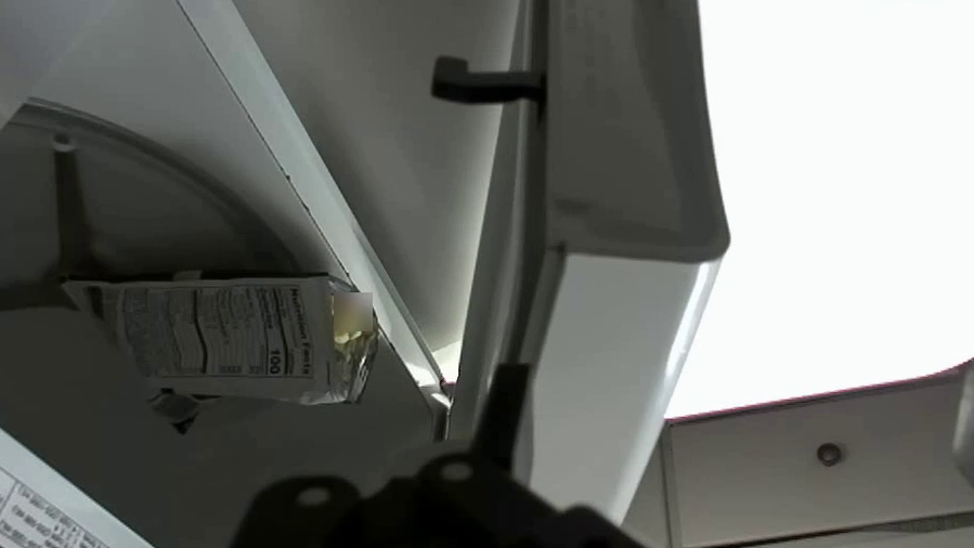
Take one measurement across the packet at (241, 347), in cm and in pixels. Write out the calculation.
Actual size ≈ 14.8 cm
Edges: (123, 352), (376, 343)
Apparent size = √((376 - 123)² + (352 - 343)²) = 253 px
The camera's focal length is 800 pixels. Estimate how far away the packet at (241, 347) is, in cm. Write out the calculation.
Depth = focal length × actual size / apparent size = 800 × 14.8 / 253 = 46.8 cm
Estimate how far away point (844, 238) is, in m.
0.55
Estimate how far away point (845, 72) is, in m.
0.46
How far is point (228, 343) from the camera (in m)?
0.46
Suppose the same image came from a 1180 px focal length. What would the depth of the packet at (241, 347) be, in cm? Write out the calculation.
Depth = focal length × actual size / apparent size = 1180 × 14.8 / 253 = 69.0 cm
